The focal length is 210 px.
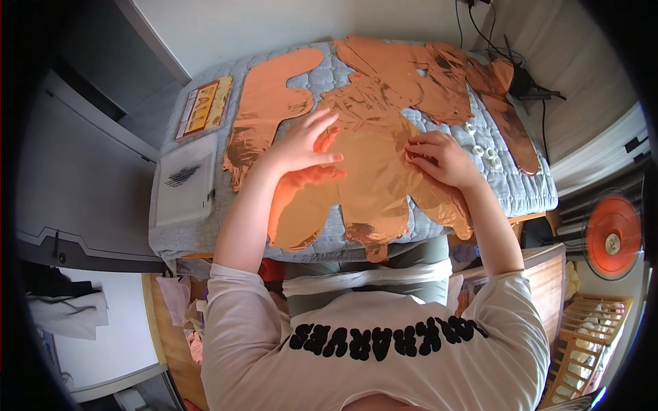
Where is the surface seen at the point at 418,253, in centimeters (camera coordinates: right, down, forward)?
(22.8, 11.1, 55.1)

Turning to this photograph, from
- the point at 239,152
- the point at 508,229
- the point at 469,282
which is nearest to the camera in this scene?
the point at 508,229

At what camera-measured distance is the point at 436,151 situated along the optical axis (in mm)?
349

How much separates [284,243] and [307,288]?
0.755ft

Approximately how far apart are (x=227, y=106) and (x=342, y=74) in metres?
0.317

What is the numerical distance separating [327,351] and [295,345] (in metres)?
0.050

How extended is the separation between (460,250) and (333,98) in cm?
97.0

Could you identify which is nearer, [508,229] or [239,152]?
[508,229]

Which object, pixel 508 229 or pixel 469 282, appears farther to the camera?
pixel 469 282

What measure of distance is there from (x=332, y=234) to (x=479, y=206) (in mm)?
288

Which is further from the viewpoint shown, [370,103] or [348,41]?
[348,41]

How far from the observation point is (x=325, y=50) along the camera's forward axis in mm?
474

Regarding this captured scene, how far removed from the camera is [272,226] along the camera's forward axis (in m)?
0.406

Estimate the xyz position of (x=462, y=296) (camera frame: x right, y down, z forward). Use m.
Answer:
(0.466, 0.309, 0.636)

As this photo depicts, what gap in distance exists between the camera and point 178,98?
481mm

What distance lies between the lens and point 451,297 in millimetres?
622

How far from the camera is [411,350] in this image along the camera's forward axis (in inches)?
8.87

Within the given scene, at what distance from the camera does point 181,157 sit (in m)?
0.416

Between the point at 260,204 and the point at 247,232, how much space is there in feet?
0.181

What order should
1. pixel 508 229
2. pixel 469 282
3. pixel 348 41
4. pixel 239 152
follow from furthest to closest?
1. pixel 469 282
2. pixel 348 41
3. pixel 239 152
4. pixel 508 229

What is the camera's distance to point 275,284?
0.632 metres

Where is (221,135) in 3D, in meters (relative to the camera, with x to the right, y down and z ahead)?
(-0.286, -0.192, 0.437)

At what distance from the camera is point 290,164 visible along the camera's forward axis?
34.8 cm
